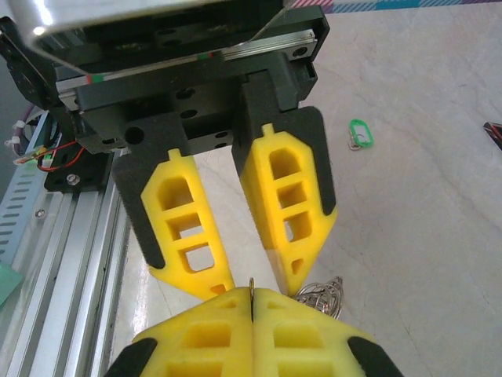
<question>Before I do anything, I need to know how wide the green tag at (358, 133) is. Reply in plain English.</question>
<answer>The span of the green tag at (358, 133) from edge to edge is 2.6 centimeters.</answer>
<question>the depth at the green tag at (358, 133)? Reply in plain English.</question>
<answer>The green tag at (358, 133) appears at a camera distance of 38.4 centimeters.</answer>
